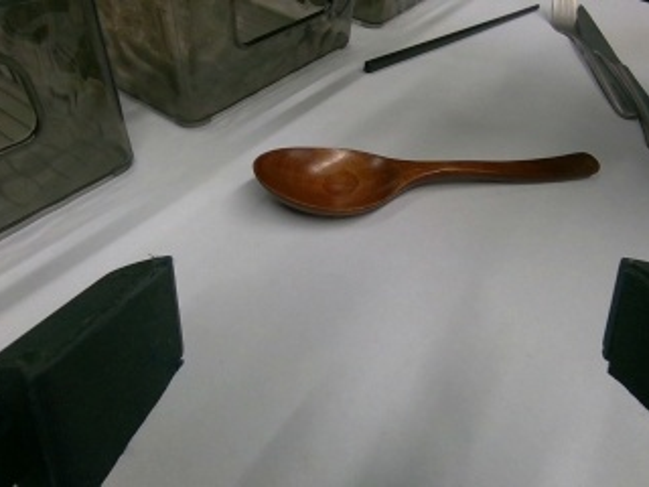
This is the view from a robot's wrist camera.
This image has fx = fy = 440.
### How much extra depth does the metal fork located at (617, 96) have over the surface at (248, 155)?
~0.069 m

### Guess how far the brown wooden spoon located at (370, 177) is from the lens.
~0.203 m

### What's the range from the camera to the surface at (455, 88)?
~0.285 m

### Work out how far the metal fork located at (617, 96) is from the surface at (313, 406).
~0.297 m

